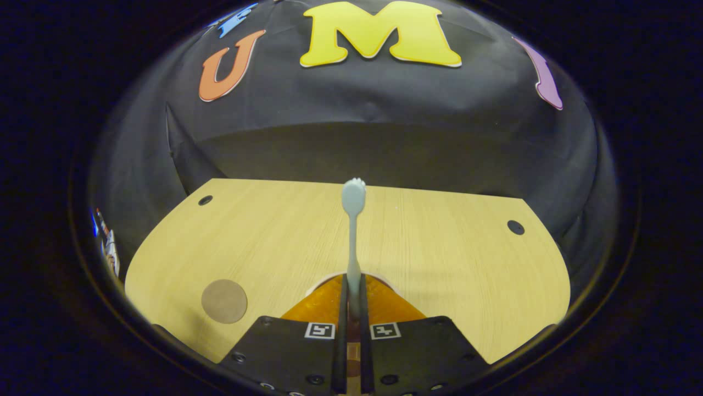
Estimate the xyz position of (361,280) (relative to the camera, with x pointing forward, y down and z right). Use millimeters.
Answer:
(135, 74, 7)

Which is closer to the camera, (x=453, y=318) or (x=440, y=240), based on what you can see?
(x=453, y=318)

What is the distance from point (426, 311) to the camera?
17.8 centimetres

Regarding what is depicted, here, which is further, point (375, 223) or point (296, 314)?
point (375, 223)

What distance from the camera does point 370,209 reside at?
380mm

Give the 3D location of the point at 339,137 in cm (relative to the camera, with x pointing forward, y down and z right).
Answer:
(37.7, -16.7, -2.9)

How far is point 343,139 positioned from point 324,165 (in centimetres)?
9.6

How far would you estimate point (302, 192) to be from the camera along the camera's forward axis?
1.451 ft

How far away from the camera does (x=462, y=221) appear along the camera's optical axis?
328 millimetres

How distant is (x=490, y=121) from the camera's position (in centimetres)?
25.7

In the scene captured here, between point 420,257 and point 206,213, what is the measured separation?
524 millimetres

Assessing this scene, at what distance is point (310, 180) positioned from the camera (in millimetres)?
485

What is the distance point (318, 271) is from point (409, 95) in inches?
15.64

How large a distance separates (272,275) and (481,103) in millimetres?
535

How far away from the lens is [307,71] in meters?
0.284

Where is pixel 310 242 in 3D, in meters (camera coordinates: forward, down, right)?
(0.298, 0.079, -0.074)

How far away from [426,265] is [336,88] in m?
0.422

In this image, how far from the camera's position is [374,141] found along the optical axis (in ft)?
1.211

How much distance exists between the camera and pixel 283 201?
1.343ft

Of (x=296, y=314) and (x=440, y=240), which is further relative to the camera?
(x=440, y=240)

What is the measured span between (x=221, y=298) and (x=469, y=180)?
590 millimetres

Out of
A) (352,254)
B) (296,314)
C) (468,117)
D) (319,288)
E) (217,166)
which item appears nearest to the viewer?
(296,314)

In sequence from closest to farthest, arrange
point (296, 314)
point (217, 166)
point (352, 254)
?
point (296, 314) → point (352, 254) → point (217, 166)
